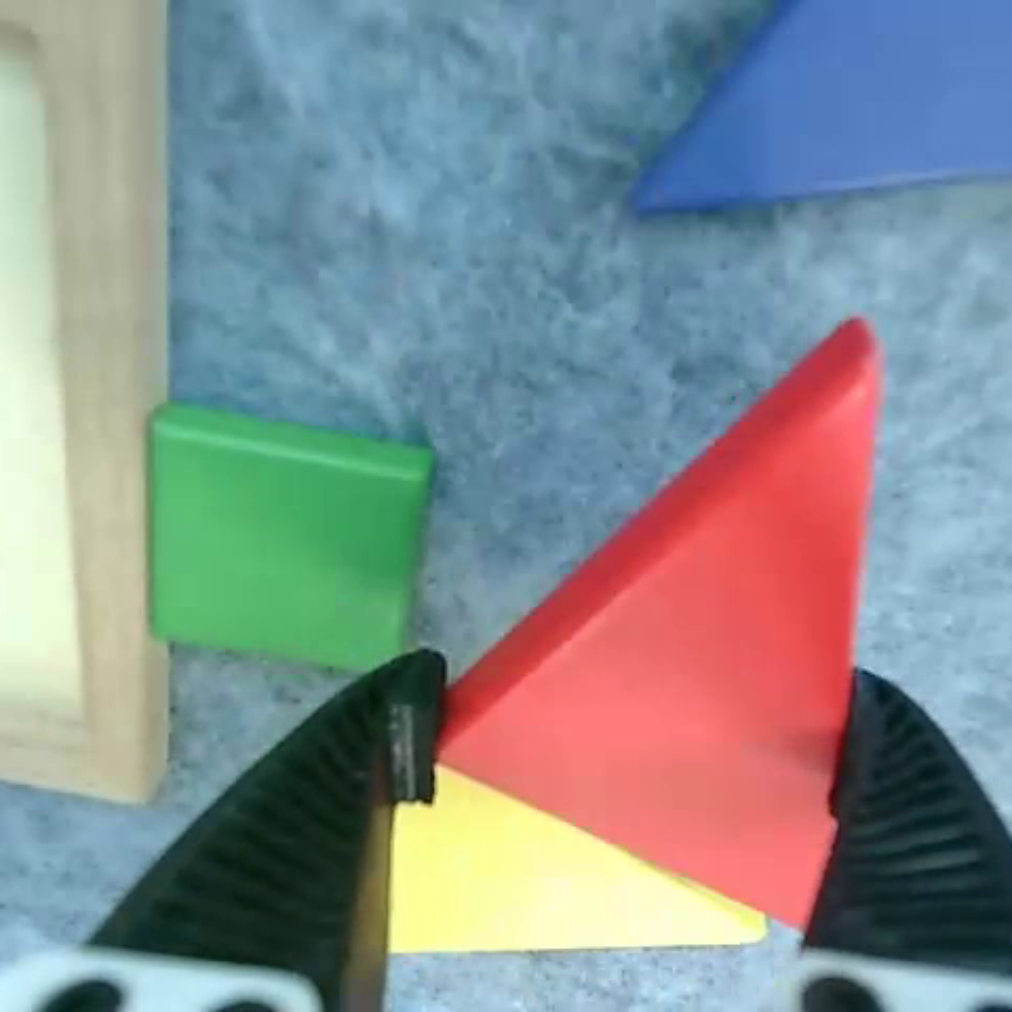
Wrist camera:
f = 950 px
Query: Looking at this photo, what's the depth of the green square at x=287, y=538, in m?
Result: 0.126
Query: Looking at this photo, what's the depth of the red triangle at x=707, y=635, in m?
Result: 0.103
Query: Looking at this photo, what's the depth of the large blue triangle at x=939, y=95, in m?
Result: 0.095
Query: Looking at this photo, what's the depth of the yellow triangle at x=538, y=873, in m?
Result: 0.156
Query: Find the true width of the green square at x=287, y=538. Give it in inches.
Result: 1.4
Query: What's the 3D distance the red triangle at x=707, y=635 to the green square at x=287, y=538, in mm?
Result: 58
